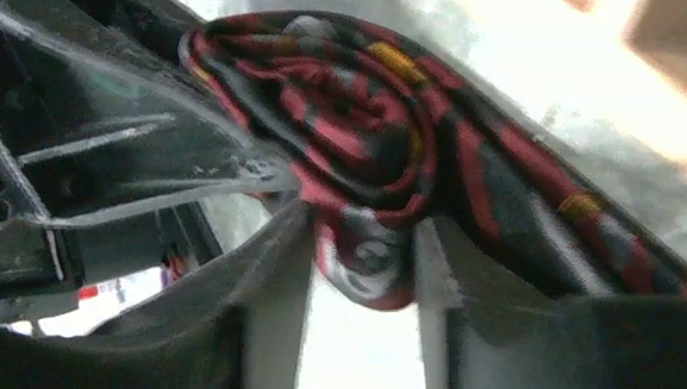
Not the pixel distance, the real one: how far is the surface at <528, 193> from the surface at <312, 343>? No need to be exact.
Around 17cm

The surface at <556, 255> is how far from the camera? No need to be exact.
Around 11cm

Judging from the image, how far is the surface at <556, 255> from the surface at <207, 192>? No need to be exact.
Around 10cm

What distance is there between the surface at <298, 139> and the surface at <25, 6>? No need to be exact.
Around 8cm

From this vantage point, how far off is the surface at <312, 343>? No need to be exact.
Around 27cm

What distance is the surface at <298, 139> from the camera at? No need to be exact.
Around 14cm

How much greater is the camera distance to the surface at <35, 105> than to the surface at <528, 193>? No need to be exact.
Around 5cm

